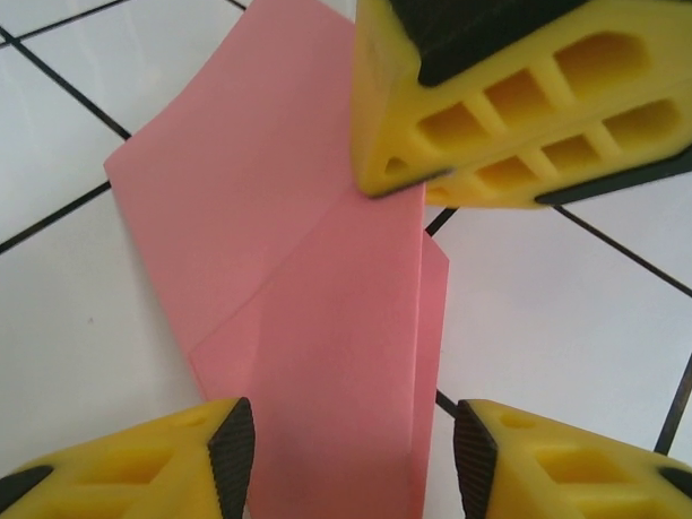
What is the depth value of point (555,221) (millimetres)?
I'd estimate 182 millimetres.
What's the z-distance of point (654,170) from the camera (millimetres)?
79 millimetres.
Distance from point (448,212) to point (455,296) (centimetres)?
Estimated: 3.8 centimetres.
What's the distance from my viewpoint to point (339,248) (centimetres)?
Roughly 10.6 centimetres from the viewpoint.
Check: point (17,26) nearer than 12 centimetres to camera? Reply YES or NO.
NO
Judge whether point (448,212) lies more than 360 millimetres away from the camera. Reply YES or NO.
NO
